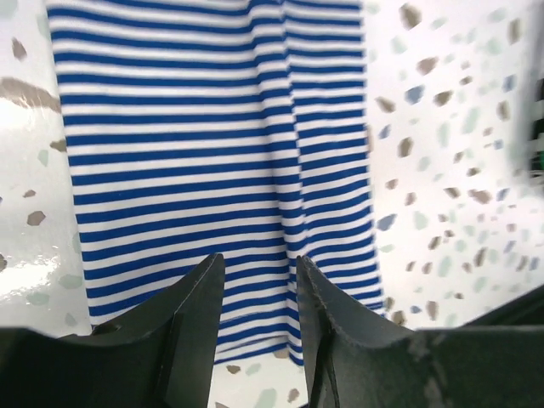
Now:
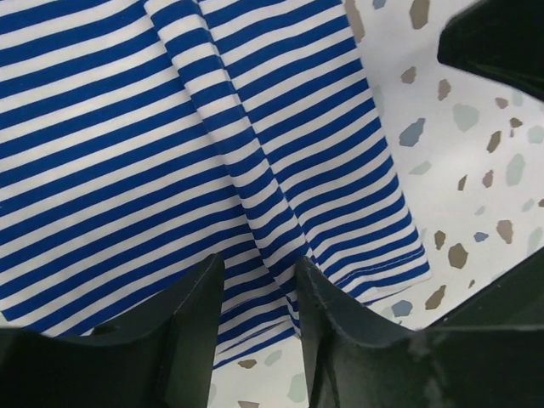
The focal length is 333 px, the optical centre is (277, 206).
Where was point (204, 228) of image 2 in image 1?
[239, 249]
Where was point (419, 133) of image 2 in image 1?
[390, 223]
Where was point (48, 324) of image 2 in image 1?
[108, 292]
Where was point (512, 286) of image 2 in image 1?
hidden
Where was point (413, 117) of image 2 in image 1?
[389, 212]
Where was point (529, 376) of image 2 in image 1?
on the gripper
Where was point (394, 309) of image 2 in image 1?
hidden
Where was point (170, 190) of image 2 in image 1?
[226, 216]
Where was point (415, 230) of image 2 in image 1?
[377, 290]
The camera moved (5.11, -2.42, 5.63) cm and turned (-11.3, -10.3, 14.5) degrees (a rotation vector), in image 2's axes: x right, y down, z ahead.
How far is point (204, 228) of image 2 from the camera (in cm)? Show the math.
Same point in image 1: (239, 249)
Lens distortion: small
With the camera's turn undone = (239, 249) rotated by (11.3, 10.3, -14.5) degrees = (302, 184)
Disparity in x = 302 - 204 = 98 px
Pixels from centre = 302 - 277 = 25 px
Depth = (focal length * move right - pixels from centre * move ahead) / disparity = (333 * 5.11 - 25 * 5.63) / 98 = (1701.63 - 140.75) / 98 = 1560.88 / 98 = 15.9 cm
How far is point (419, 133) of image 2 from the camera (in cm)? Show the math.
Same point in image 1: (390, 223)
Lens distortion: small
With the camera's turn undone = (390, 223) rotated by (11.3, 10.3, -14.5) degrees = (456, 116)
Disparity in x = 456 - 419 = 37 px
Pixels from centre = 456 - 277 = 179 px
Depth = (focal length * move right - pixels from centre * move ahead) / disparity = (333 * 5.11 - 179 * 5.63) / 37 = (1701.63 - 1007.77) / 37 = 693.86 / 37 = 18.8 cm
